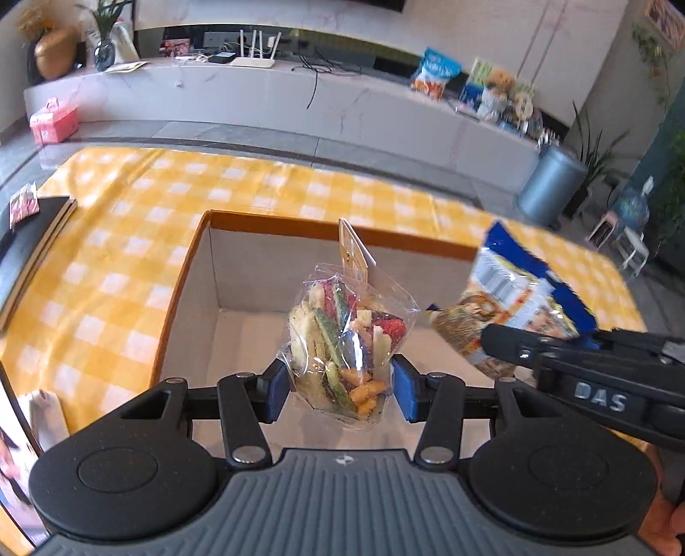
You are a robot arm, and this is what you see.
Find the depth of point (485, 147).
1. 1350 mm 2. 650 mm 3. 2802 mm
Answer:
1
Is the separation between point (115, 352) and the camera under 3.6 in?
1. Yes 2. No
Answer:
2
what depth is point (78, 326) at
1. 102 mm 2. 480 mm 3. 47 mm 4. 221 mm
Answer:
4
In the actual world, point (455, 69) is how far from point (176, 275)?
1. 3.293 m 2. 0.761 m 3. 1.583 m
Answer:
3
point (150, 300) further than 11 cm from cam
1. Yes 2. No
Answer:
1
